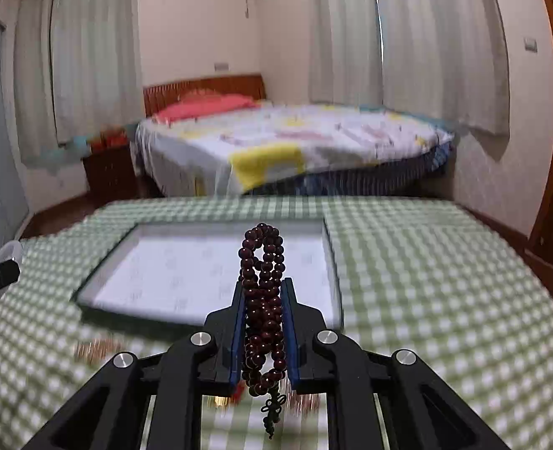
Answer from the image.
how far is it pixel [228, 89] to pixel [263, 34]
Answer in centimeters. Approximately 82.2 cm.
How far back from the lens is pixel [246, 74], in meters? Approximately 2.595 m.
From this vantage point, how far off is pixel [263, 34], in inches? Approximately 93.9 in.
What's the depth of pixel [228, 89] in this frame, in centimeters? Approximately 252.9 cm.
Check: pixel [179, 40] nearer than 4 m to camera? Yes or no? Yes.
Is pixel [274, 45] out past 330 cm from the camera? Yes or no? No.
